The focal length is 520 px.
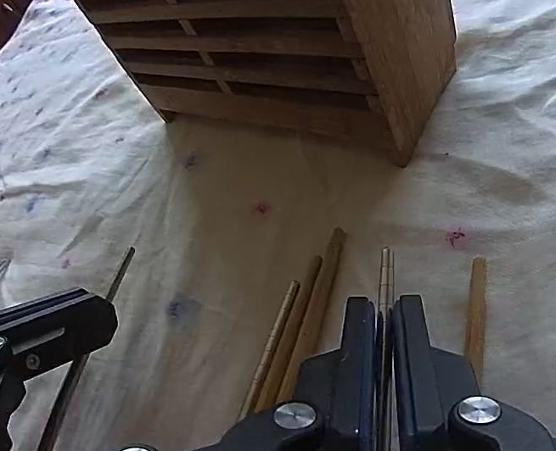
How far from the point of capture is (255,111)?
20.9cm

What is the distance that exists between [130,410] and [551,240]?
0.500 feet

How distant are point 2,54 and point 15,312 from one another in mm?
442

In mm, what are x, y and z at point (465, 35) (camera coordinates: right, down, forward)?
(80, -83, 207)

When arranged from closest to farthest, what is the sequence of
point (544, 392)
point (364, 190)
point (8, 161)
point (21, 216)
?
point (544, 392) → point (364, 190) → point (21, 216) → point (8, 161)

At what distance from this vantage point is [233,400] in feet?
0.53

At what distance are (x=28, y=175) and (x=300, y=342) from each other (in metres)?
0.22

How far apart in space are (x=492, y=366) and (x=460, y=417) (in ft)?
0.22

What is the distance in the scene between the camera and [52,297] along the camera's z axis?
6.74 inches

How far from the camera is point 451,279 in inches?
5.95

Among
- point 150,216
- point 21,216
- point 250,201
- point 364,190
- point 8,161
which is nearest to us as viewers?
point 364,190

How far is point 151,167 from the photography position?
0.25 meters

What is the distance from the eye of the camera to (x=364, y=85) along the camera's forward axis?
158mm

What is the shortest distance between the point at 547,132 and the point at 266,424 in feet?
0.47

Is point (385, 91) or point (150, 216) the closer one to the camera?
point (385, 91)

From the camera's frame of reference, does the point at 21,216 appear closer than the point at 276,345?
No

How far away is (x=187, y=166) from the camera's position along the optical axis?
0.23 m

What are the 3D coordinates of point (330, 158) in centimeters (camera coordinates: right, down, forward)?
(2.0, -2.6, 20.0)

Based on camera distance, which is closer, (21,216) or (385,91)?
(385,91)

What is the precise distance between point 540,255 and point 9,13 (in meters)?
1.32

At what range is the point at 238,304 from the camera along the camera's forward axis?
18.0cm

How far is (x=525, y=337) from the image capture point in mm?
131

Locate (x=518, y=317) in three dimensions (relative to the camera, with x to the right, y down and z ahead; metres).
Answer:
(0.066, 0.027, 0.135)
